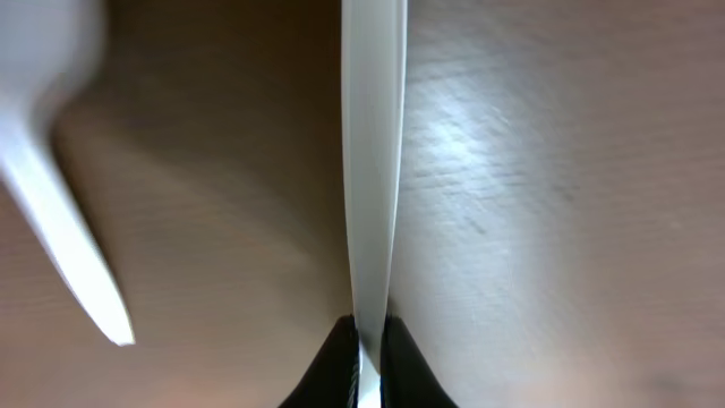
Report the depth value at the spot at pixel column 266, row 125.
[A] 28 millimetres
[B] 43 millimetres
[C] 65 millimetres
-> [C] 65 millimetres
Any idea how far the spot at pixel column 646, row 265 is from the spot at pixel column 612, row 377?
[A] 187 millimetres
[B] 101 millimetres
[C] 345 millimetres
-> [B] 101 millimetres
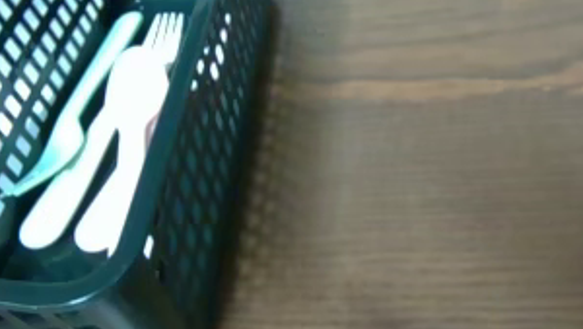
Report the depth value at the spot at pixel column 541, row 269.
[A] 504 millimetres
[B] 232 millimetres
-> [B] 232 millimetres
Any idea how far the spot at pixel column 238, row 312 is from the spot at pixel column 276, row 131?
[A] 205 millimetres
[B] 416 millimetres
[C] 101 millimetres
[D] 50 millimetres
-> [C] 101 millimetres
